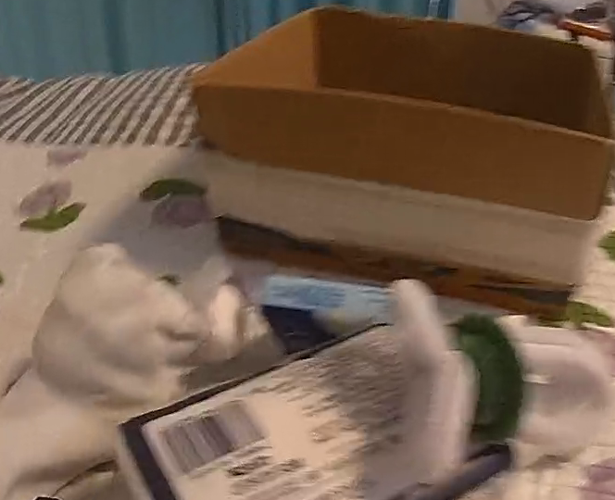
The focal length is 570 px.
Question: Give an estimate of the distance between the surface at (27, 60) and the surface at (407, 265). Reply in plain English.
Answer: ~123.5 centimetres

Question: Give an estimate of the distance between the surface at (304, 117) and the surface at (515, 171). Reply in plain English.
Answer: ~10.3 centimetres

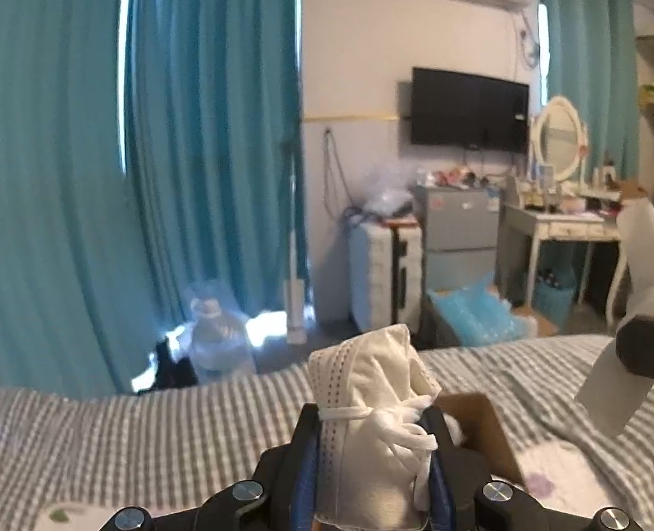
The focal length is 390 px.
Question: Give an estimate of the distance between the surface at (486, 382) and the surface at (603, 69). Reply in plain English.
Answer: ~242.0 centimetres

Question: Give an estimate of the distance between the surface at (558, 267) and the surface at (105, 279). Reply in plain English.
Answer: ~243.2 centimetres

